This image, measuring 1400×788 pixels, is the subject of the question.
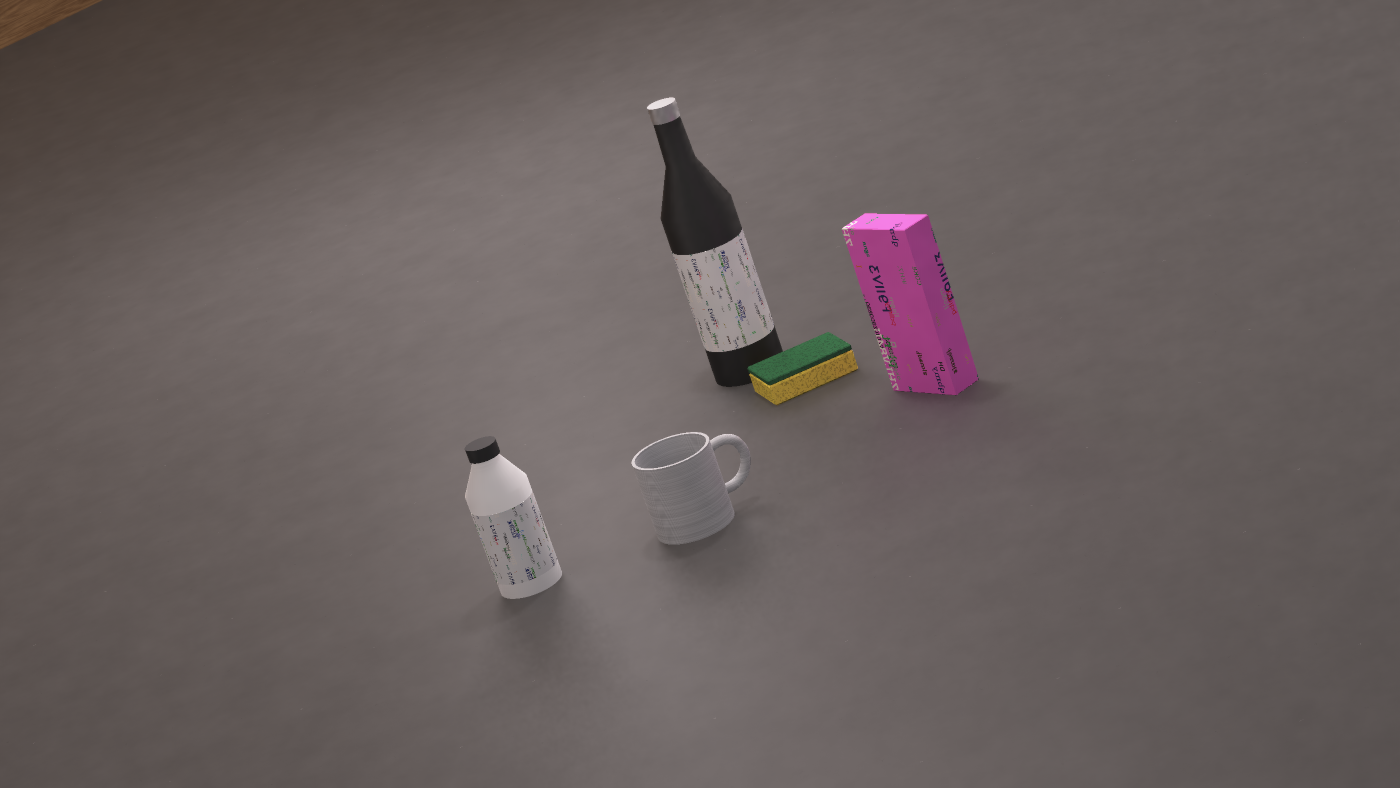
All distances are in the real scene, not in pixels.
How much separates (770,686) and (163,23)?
144.68 inches

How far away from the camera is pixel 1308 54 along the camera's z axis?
385.4 cm

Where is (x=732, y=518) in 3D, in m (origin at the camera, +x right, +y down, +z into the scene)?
(0.030, 0.116, 3.117)

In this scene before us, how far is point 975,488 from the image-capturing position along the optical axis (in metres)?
3.004

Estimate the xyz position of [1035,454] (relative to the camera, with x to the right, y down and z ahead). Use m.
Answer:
(0.304, 0.055, 3.033)

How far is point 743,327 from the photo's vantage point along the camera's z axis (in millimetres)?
3416

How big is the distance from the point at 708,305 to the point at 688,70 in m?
1.306

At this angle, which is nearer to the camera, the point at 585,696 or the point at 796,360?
the point at 585,696

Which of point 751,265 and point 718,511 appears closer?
point 718,511

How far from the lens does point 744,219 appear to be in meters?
3.953

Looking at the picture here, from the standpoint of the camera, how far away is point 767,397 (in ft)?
11.048

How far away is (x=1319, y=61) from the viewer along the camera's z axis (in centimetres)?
381.8

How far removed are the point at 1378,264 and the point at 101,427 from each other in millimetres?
1592

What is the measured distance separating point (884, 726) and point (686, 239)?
2.880ft

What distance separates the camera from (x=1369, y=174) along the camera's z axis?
3.427m

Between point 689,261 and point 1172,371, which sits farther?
point 689,261

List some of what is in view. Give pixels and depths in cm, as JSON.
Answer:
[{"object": "mug", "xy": [688, 485], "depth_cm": 307.9}]

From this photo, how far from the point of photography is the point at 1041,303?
3.383 m
